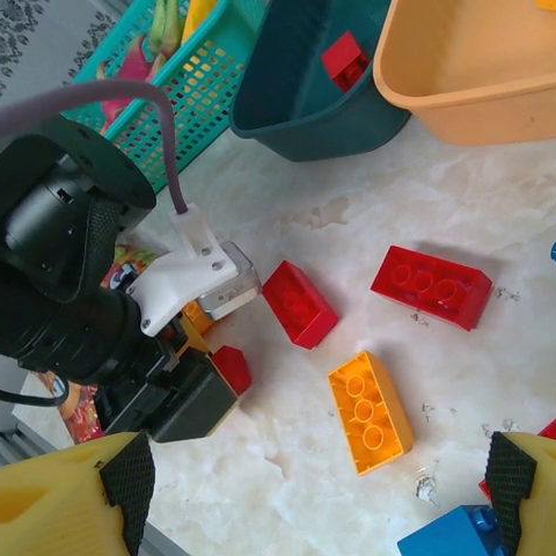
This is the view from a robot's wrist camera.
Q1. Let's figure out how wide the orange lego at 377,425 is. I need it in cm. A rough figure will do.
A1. 4 centimeters

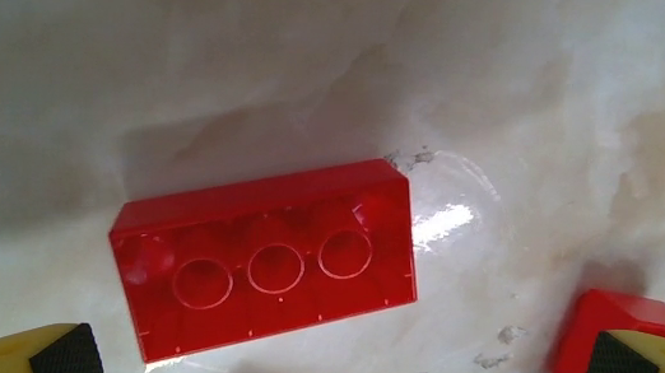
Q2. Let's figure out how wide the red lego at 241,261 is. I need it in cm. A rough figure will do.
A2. 4 centimeters

